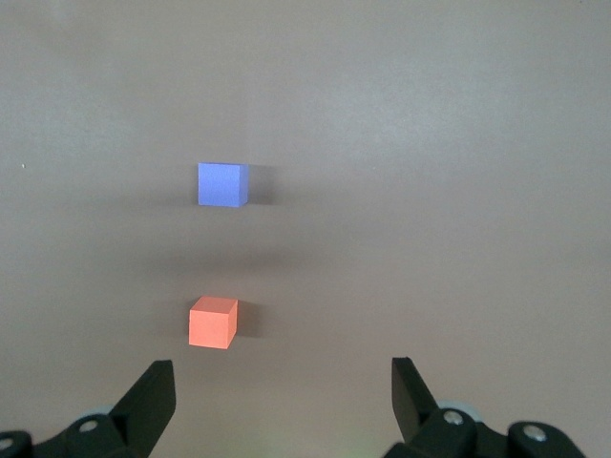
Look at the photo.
<question>If this photo were flipped horizontally, would the blue block at [223, 181] appear on the left or right side of the gripper?</question>
<answer>right</answer>
<question>If you scatter-plot the objects' pixel coordinates on matplotlib's default y-up axes without inverting them, which of the blue block at [223, 181] or the orange block at [213, 315] is plotted lower?</question>
<answer>the blue block</answer>
